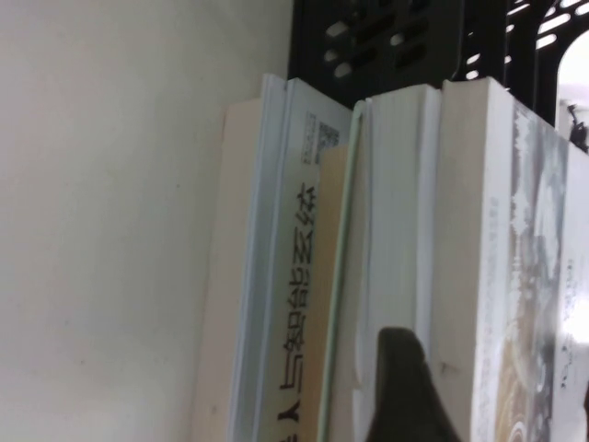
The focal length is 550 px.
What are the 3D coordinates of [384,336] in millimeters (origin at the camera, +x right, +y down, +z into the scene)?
(18, 21, 107)

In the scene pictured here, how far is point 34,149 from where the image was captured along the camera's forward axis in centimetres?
20.2

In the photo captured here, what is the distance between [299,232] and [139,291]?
0.248 feet

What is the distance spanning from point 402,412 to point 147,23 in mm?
213

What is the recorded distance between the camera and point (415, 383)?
87mm

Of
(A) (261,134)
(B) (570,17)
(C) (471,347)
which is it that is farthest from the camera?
(B) (570,17)

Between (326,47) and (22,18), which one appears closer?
(22,18)

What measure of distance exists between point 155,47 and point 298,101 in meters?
0.067

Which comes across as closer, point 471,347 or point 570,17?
point 471,347

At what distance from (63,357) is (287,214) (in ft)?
0.354

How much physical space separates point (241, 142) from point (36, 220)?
0.324ft

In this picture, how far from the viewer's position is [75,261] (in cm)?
21.4

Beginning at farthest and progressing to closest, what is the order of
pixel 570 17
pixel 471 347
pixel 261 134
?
pixel 570 17, pixel 261 134, pixel 471 347

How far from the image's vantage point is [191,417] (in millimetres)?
259

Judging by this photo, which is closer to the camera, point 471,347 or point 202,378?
point 471,347

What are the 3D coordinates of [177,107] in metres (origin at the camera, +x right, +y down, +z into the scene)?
(-0.052, -0.055, 0.253)

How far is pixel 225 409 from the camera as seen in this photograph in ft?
0.774

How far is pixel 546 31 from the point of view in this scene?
0.431 m

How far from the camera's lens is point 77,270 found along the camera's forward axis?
21.5cm

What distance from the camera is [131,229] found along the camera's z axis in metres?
0.233

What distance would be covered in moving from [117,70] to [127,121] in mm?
21

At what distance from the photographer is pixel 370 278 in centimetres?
18.4

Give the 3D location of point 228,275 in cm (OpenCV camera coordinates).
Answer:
(-2.9, 2.2, 25.4)
